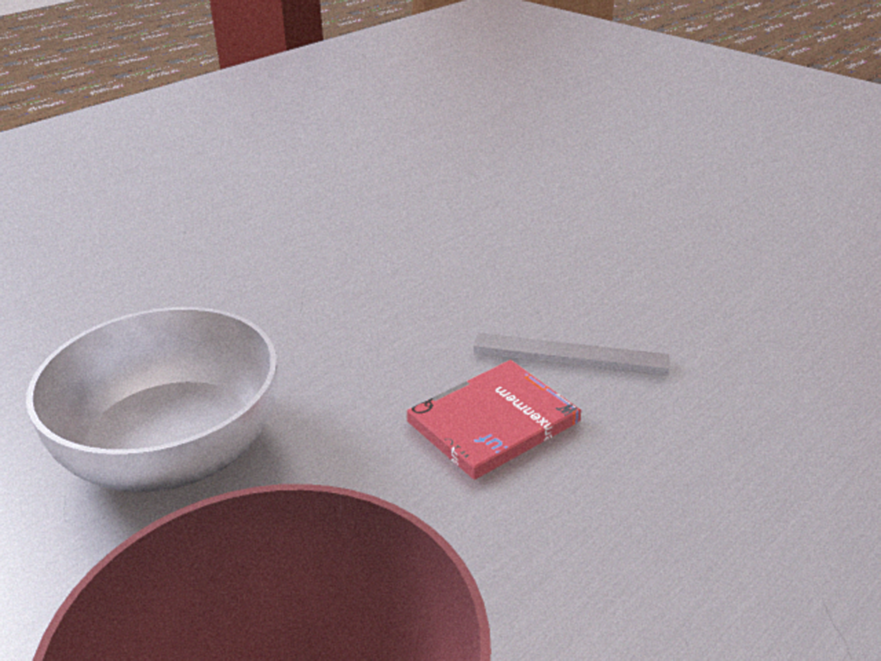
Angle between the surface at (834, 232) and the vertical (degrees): 90
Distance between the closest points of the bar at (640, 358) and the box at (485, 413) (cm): 1.2
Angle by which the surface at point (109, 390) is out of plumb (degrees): 40
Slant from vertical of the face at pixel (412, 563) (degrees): 15
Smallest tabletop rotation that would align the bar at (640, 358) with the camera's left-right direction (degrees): 13
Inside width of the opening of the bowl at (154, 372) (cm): 9.7
